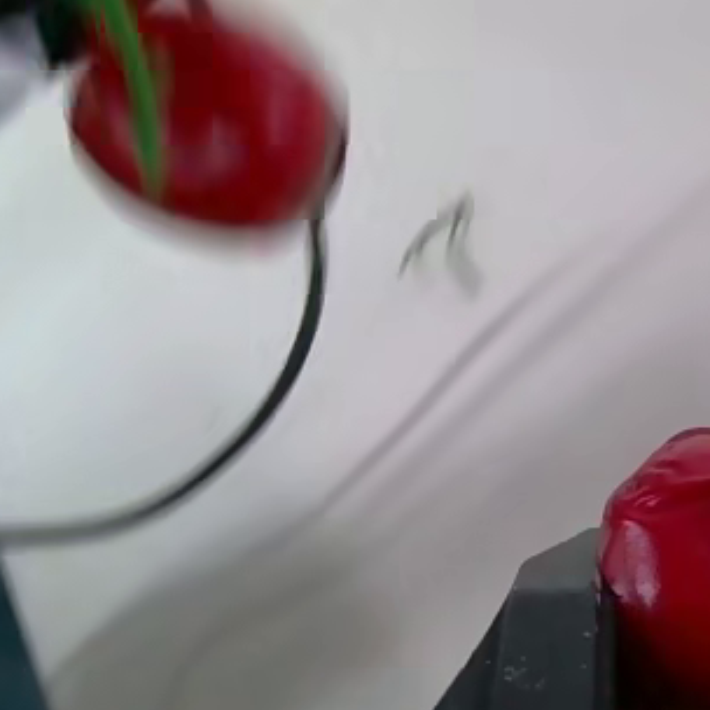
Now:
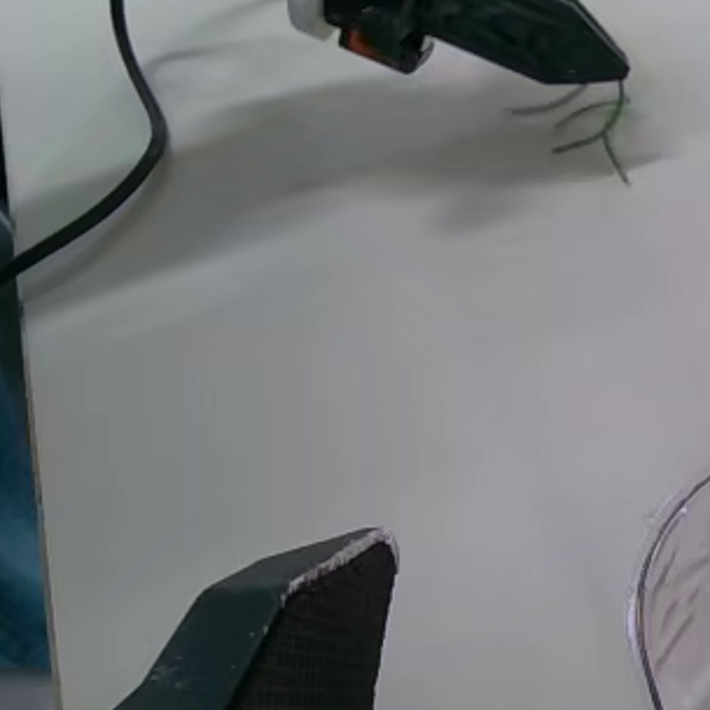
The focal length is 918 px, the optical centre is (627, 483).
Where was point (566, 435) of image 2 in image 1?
hidden
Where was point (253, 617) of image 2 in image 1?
on the gripper
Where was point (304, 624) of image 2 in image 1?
on the gripper
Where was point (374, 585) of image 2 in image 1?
on the gripper
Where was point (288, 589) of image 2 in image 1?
on the gripper
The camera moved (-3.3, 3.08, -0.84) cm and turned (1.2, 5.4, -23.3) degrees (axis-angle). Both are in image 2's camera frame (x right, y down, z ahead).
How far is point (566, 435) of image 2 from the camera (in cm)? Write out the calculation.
In image 1: hidden, so can't triangulate
Depth ~ 28.0 cm
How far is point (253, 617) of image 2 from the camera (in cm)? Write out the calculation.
In image 1: it moves with the camera, so can't triangulate
Depth ~ 7.0 cm
